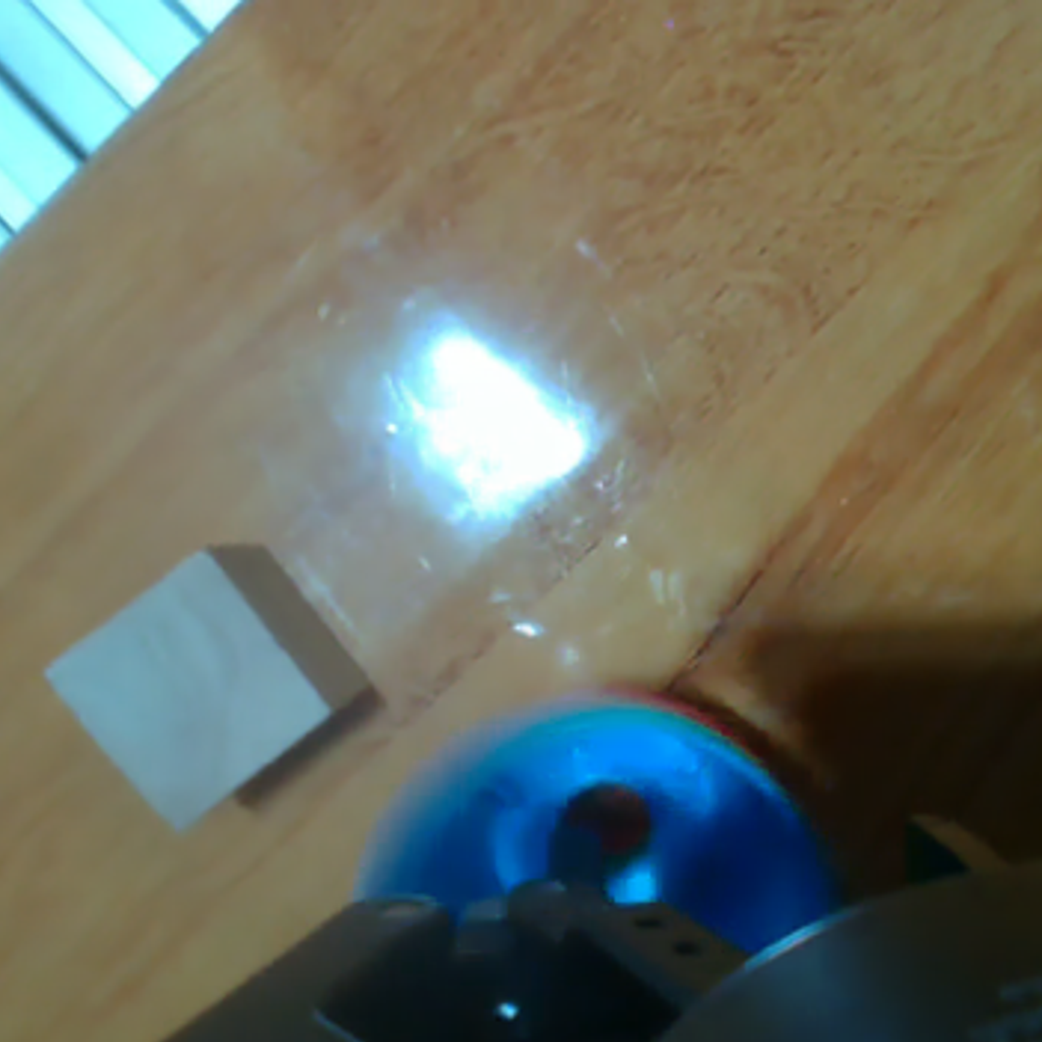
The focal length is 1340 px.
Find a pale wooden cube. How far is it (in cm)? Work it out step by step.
Location: (215, 672)
Edge pixels: (109, 755), (307, 603)
Apparent size = √((307 - 109)² + (755 - 603)²) = 250 px
Real size ≈ 6.1 cm
Distance = focal length × real size / apparent size = 1340 × 6.1 / 250 = 32.7 cm
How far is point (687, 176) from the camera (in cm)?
34.9
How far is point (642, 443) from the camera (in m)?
0.351
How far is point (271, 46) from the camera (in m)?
0.355
